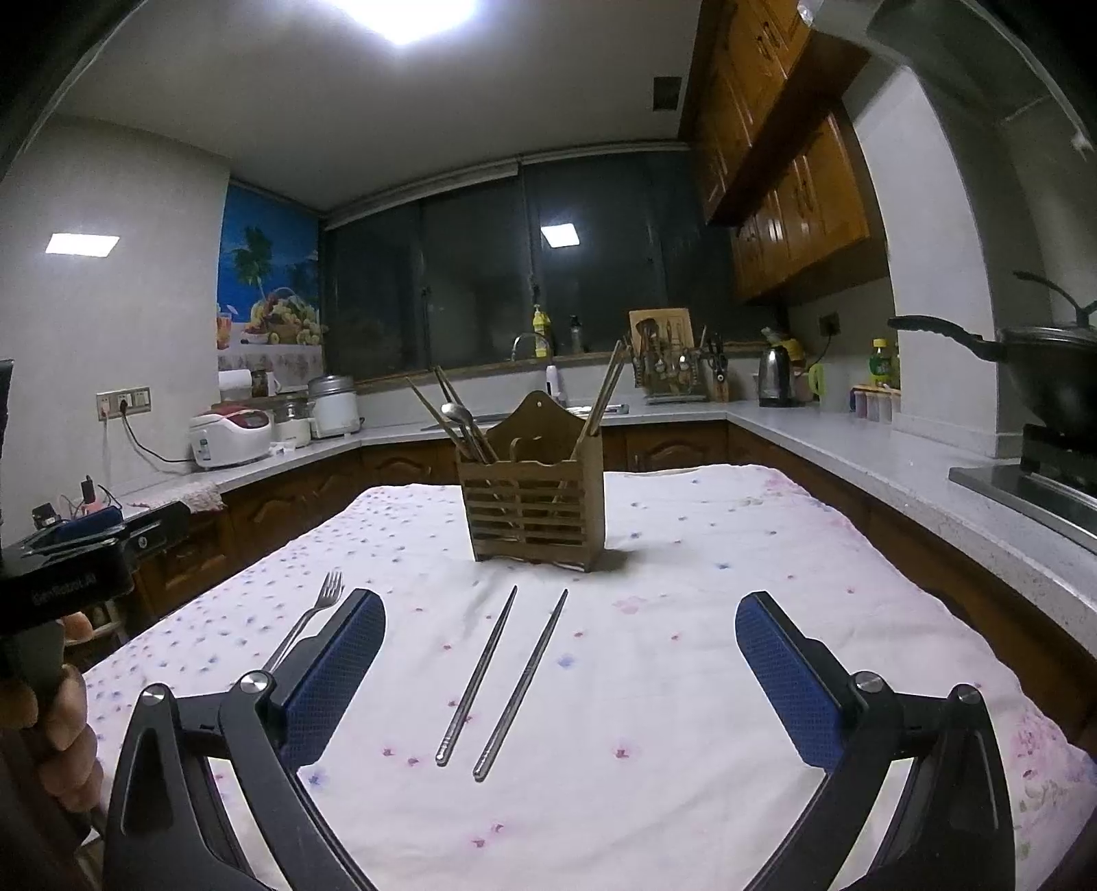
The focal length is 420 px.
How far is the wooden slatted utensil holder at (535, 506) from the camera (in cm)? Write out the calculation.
Physical size ≈ 19.3 cm
Edge pixels: (531, 393), (531, 561)
Size in pixels = 561 - 393 = 168 px
Depth = focal length * physical size / size in pixels = 420 * 19.3 / 168 = 48.2 cm
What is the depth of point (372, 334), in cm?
227.7
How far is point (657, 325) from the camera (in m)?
1.762
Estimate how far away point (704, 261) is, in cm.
191.7
